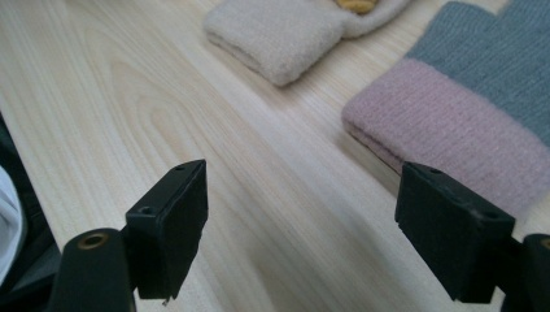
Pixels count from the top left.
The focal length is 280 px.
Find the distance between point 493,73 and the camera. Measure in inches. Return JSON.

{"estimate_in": 5.3}

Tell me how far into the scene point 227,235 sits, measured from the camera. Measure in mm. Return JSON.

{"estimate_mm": 125}

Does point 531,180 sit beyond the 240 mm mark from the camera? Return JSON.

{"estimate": false}

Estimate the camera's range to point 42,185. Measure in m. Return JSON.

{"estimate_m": 0.145}

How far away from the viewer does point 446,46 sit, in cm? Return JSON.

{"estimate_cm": 14.7}

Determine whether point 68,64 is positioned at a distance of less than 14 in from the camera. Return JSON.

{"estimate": true}

